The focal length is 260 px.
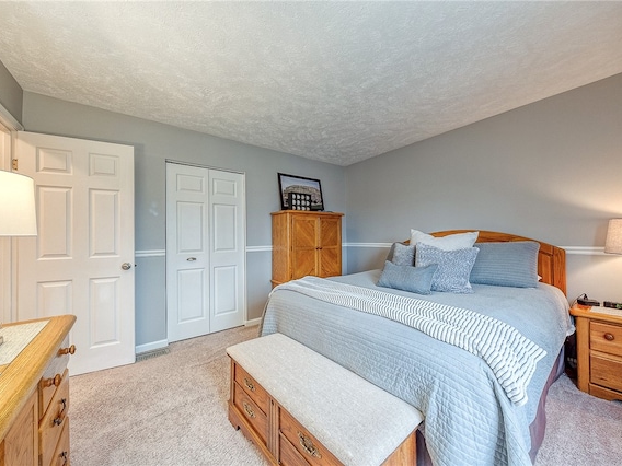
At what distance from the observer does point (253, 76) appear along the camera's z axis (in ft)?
6.16

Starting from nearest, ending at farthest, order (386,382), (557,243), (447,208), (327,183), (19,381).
1. (19,381)
2. (386,382)
3. (557,243)
4. (447,208)
5. (327,183)

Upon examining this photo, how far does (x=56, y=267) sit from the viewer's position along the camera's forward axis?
6.64ft

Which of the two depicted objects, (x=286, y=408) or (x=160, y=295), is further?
(x=160, y=295)

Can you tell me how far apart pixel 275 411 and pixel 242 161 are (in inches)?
109

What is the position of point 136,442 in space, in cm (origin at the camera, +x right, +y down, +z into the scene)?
(-101, 120, 143)

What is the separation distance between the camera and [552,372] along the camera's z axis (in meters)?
1.88

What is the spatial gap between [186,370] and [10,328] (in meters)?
1.46

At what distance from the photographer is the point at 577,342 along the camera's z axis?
199 centimetres

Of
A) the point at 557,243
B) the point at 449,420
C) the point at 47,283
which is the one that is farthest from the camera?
the point at 557,243

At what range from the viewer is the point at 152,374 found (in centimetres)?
212

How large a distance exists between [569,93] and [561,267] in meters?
1.47

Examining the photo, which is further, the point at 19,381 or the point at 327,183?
the point at 327,183

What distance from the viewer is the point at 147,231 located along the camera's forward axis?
2574 mm

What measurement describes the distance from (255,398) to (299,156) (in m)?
3.14

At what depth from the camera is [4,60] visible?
5.40 feet

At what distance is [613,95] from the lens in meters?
2.10

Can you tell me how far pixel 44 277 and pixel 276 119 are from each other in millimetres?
2429

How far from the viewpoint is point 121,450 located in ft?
4.53

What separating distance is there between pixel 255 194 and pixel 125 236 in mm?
1547

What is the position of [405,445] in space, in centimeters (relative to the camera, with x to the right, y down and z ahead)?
(37, 84, 103)

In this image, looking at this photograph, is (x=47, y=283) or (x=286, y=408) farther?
(x=47, y=283)

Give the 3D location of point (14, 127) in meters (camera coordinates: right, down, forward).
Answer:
(-2.30, -0.82, 1.89)
